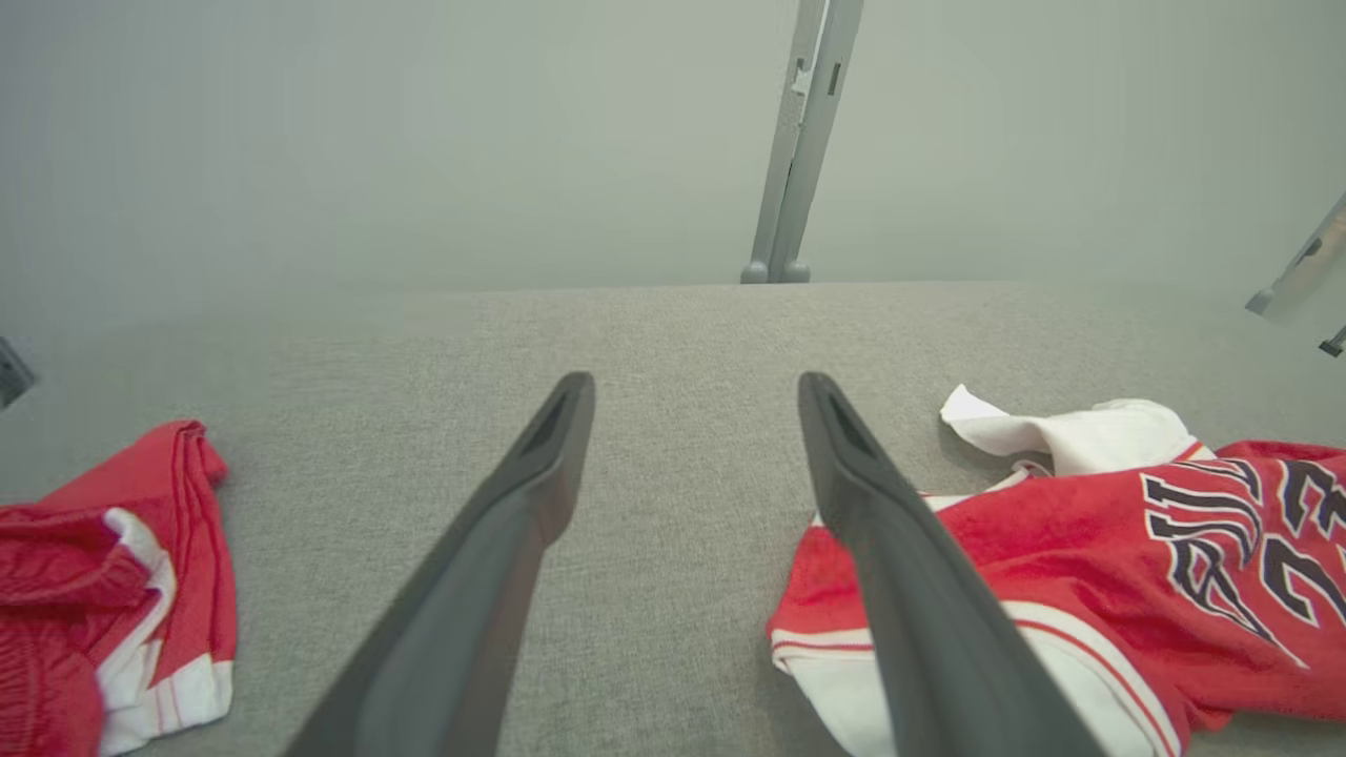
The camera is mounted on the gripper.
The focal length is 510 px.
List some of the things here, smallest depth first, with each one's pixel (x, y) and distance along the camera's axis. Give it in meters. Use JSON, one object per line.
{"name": "red and white garment", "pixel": [1169, 589], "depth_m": 0.176}
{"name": "gray metal post", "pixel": [807, 115], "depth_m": 0.624}

